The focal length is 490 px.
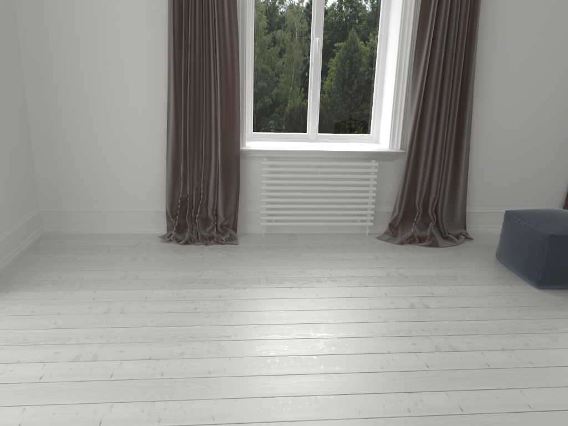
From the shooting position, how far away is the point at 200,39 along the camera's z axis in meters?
3.33

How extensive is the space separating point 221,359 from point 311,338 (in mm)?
467

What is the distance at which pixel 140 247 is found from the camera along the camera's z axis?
3.51m

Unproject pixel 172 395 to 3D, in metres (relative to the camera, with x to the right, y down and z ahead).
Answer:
(-0.45, 0.73, 1.97)

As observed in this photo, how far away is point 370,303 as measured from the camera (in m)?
2.79

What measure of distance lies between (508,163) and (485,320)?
1770mm

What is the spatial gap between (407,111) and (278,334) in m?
2.12

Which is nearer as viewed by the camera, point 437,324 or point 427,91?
point 437,324

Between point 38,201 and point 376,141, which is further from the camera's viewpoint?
point 376,141

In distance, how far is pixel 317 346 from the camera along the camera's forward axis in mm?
2347

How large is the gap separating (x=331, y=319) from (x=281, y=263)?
0.79 meters

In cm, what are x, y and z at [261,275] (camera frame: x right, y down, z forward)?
(-14, 40, 312)

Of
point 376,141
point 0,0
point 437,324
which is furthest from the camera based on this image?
point 376,141

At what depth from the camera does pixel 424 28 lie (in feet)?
11.4

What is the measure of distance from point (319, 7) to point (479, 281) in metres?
2.32

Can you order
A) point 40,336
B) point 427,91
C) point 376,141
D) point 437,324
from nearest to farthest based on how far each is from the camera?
point 40,336 < point 437,324 < point 427,91 < point 376,141

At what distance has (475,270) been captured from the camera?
3.30 metres

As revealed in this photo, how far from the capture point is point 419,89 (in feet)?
11.6

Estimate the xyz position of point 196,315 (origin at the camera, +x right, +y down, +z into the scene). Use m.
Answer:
(-0.46, 0.54, 2.60)

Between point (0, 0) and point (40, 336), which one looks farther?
point (0, 0)

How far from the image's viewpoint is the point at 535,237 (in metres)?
3.02

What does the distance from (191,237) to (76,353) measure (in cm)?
147

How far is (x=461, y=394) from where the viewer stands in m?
2.04
